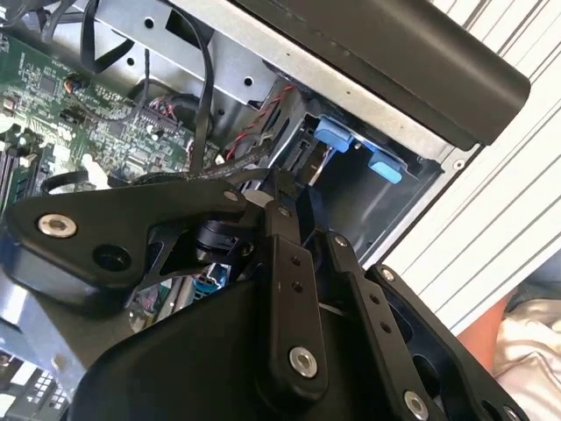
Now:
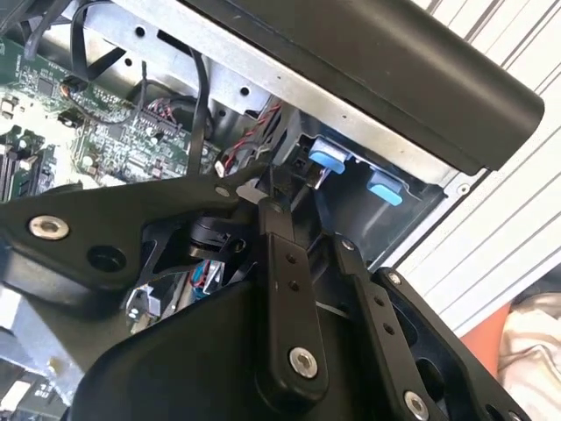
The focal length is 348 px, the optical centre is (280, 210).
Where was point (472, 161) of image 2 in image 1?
[467, 137]
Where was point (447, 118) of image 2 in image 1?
[443, 94]
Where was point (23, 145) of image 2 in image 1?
[23, 142]
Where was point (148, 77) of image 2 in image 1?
[150, 76]
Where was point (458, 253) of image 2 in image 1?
[450, 251]
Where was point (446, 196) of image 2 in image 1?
[443, 172]
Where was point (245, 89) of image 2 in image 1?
[249, 80]
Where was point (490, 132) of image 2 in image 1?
[482, 108]
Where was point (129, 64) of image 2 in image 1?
[131, 63]
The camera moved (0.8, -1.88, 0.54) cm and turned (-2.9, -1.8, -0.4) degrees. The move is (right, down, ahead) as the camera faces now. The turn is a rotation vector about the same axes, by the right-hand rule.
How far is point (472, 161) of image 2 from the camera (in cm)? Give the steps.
Same point in image 1: (467, 137)
Lens distortion: small
With the camera's turn undone = (467, 137) rotated by (2.9, 1.8, 0.4) degrees = (484, 118)
Disparity in y = 118 - 161 = -43 px
Pixels from centre = 118 - 210 = -92 px
Depth = (focal length * move down - pixels from centre * move ahead) / disparity = (348 * (-1.88) - (-92) * 0.54) / (-43) = (-654.24 - (-49.68)) / (-43) = -604.56 / (-43) = 14.1 cm
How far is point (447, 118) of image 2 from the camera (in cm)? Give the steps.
Same point in image 1: (443, 94)
Lens distortion: small
With the camera's turn undone = (443, 94) rotated by (2.9, 1.8, 0.4) degrees = (461, 73)
Disparity in y = 73 - 118 = -45 px
Pixels from centre = 73 - 210 = -137 px
Depth = (focal length * move down - pixels from centre * move ahead) / disparity = (348 * (-1.88) - (-137) * 0.54) / (-45) = (-654.24 - (-73.98)) / (-45) = -580.26 / (-45) = 12.9 cm
